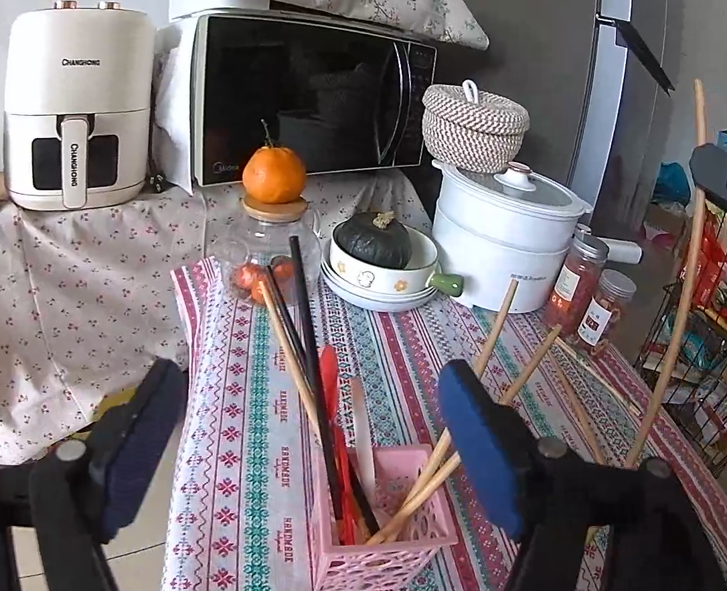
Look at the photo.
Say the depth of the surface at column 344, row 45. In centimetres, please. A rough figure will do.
55cm

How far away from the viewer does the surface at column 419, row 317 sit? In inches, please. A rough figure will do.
22in

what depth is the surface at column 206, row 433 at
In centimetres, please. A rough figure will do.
34cm

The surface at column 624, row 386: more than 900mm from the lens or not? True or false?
False

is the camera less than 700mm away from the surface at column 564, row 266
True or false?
True

